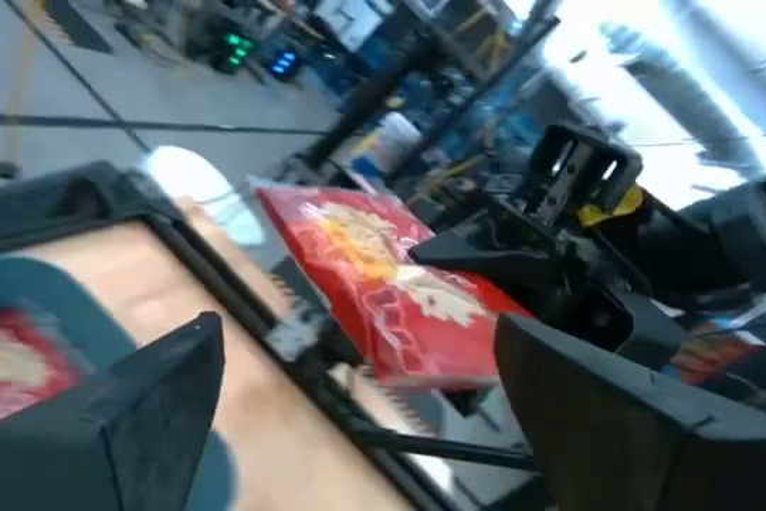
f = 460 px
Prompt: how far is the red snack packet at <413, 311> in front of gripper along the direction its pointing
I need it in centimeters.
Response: Approximately 8.0 centimeters

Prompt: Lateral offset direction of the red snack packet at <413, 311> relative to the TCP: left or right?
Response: Right

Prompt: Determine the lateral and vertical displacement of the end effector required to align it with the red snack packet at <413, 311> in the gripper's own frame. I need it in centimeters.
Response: Right 2.9 centimeters, down 3.2 centimeters

